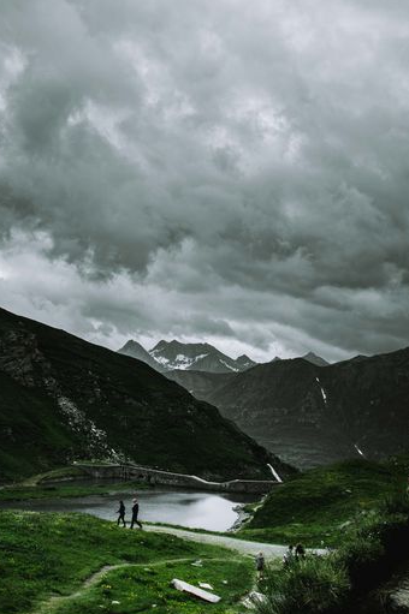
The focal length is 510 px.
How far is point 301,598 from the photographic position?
1084cm

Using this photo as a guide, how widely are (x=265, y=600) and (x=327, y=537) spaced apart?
4154 centimetres

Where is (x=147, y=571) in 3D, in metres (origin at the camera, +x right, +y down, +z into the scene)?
(-3.51, 16.25, 31.22)

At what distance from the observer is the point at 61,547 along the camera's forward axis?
115 feet

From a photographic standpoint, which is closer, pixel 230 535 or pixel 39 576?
pixel 39 576

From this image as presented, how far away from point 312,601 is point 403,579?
7.64ft

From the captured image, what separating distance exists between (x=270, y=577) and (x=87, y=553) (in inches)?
1049

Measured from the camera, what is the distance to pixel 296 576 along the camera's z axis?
449 inches

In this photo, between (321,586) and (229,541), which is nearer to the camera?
(321,586)

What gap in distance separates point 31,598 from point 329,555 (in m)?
17.9

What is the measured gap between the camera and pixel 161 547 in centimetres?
4178

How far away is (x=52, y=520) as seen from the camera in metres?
43.1

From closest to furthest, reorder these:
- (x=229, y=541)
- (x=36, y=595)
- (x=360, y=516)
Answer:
(x=360, y=516), (x=36, y=595), (x=229, y=541)

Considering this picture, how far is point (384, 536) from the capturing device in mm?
12974

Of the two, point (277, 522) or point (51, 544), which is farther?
point (277, 522)

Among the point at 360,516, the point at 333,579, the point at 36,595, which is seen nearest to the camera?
the point at 333,579

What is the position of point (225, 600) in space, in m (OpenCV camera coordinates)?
(1.09, 15.70, 27.40)

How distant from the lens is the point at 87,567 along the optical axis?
3172cm

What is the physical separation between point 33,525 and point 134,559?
8.25 m

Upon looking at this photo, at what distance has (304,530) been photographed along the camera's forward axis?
5824 cm

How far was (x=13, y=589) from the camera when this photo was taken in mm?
24477

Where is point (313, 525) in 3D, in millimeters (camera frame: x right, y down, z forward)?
(13093, 26751, 62893)

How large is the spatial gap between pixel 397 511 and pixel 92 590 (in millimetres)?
18643
